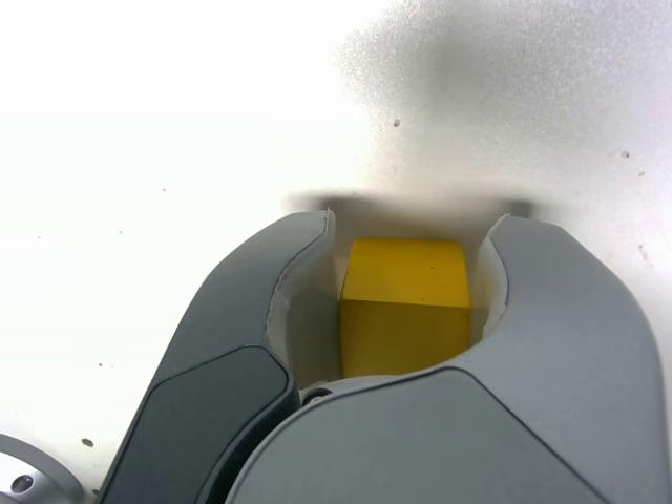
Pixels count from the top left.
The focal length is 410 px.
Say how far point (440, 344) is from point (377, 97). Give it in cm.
About 7.9 cm, straight-line.
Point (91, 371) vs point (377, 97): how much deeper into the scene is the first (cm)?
Depth difference is 10.3 cm.
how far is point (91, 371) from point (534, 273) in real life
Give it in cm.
Straight line: 24.3 cm.
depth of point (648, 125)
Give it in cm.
Its depth is about 11.9 cm.
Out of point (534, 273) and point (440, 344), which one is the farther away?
Point (440, 344) is deeper.
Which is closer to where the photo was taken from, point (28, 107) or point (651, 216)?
Point (651, 216) is closer to the camera.
